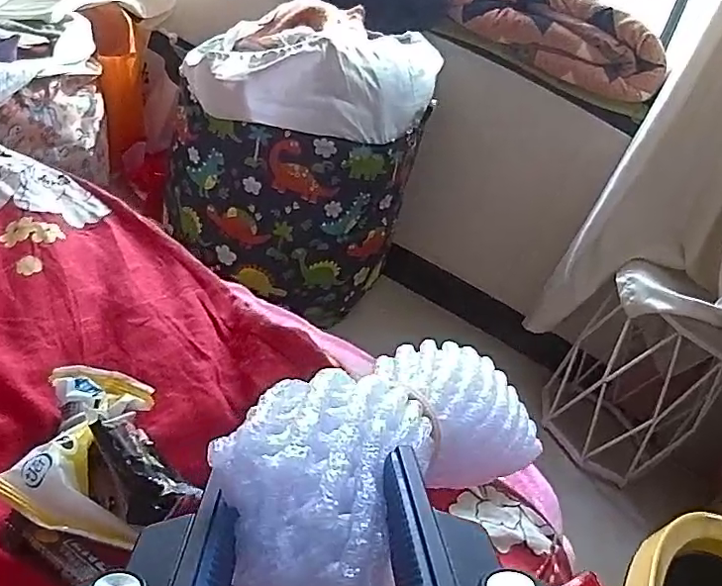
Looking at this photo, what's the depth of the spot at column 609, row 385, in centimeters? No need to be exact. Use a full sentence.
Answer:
In camera coordinates, the spot at column 609, row 385 has a depth of 150 cm.
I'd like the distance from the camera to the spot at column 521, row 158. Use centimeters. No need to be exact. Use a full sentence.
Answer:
The spot at column 521, row 158 lies at roughly 140 cm from the camera.
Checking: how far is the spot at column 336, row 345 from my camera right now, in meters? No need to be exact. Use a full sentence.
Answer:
Along the camera's viewing axis, the spot at column 336, row 345 is 0.42 m out.
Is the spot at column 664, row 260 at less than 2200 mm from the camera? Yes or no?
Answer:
yes
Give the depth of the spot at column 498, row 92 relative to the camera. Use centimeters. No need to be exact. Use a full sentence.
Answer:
Looking through the camera, the spot at column 498, row 92 is about 136 cm away.
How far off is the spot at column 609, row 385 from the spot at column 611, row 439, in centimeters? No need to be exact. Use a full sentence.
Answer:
The Euclidean distance from the spot at column 611, row 439 to the spot at column 609, row 385 measures 21 cm.
